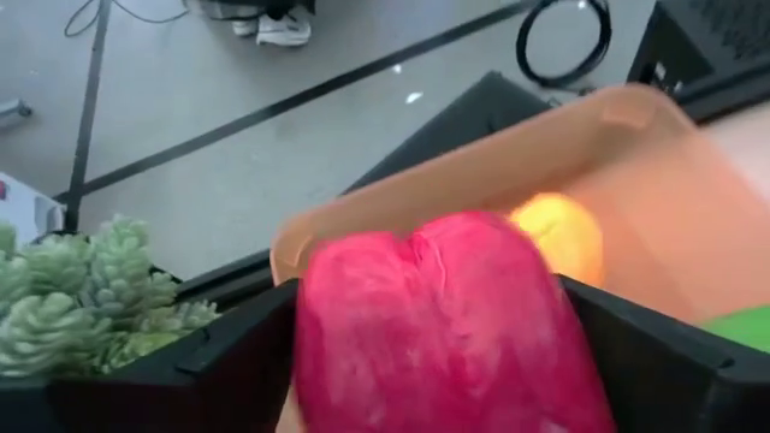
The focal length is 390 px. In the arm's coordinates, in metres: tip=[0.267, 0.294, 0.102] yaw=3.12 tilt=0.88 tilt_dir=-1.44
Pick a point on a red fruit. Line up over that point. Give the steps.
Red fruit: pixel (451, 325)
Where the gripper would land: (424, 288)
Offset right in the image: about 0.007 m
Offset up in the image: about -0.017 m
Image right, in the arm's axes = (cos(yaw), sin(yaw)) = (cos(3.12), sin(3.12)) = (-1.000, 0.022)
Image up, in the arm's axes = (-sin(yaw), cos(yaw)) = (-0.022, -1.000)
Move = offset right * image right + offset up * image up = 0.007 * (-1.000, 0.022) + (-0.017) * (-0.022, -1.000) = (-0.007, 0.017) m
Goal = tip + move = (0.267, 0.294) + (-0.007, 0.017) = (0.260, 0.311) m
Distance to move = sqrt((-0.007)^2 + 0.017^2) = 0.018 m
Lined up to begin with (within 0.02 m)? 0.018 < 0.02, so yes
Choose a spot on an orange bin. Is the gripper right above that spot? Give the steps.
Orange bin: pixel (674, 168)
Where the gripper would land: (424, 288)
Offset right in the image: about 0.109 m
Offset up in the image: about 0.067 m
Image right, in the arm's axes = (cos(yaw), sin(yaw)) = (cos(3.12), sin(3.12)) = (-1.000, 0.022)
Image up, in the arm's axes = (-sin(yaw), cos(yaw)) = (-0.022, -1.000)
Move = offset right * image right + offset up * image up = 0.109 * (-1.000, 0.022) + 0.067 * (-0.022, -1.000) = (-0.110, -0.065) m
Goal = tip + move = (0.267, 0.294) + (-0.110, -0.065) = (0.157, 0.229) m
Distance to move = sqrt((-0.110)^2 + (-0.065)^2) = 0.128 m
Lined up (within 0.02 m)? 0.128 >= 0.02, so no
